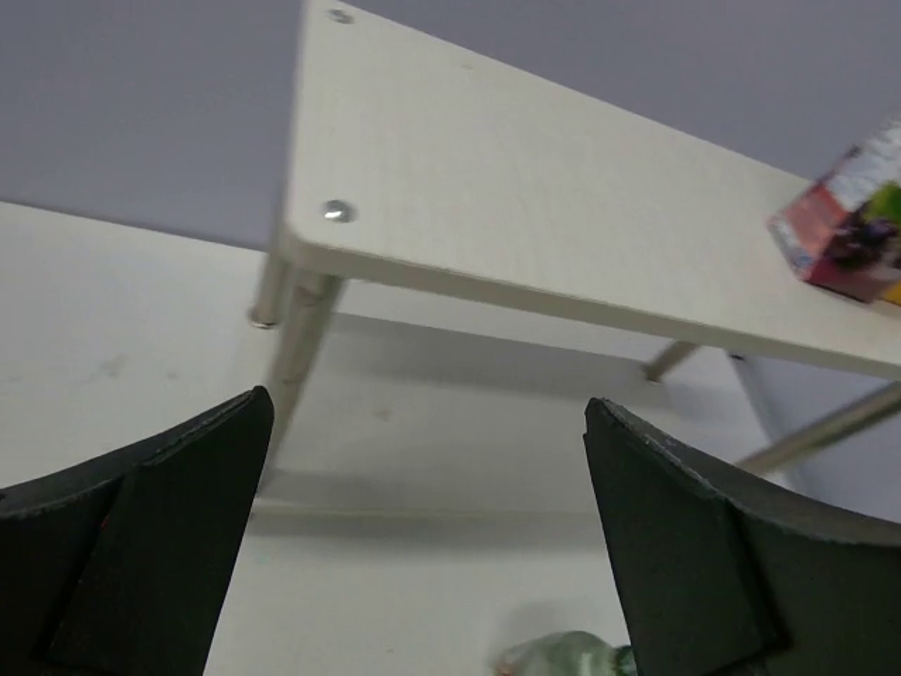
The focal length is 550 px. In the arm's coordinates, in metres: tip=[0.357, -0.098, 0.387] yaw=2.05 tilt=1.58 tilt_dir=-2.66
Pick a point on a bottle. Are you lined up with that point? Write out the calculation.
Bottle: at (570, 654)
Going straight down, the gripper lands at: (245, 654)
Gap right in the picture ≈ 0.206 m
Gap up in the picture ≈ -0.003 m
Picture right, in the arm's axes = (cos(yaw), sin(yaw)) = (cos(2.05), sin(2.05)) = (-0.461, 0.887)
Picture up, in the arm's axes = (-sin(yaw), cos(yaw)) = (-0.887, -0.461)
Move = gap right × picture right + gap up × picture up = 0.206 × (-0.461, 0.887) + (-0.003) × (-0.887, -0.461) = (-0.092, 0.184) m
Goal = tip + move = (0.357, -0.098) + (-0.092, 0.184) = (0.265, 0.086) m
Distance to move = √((-0.092)² + 0.184²) = 0.206 m
Lined up (within 0.02 m)? 0.206 ≥ 0.02, so no
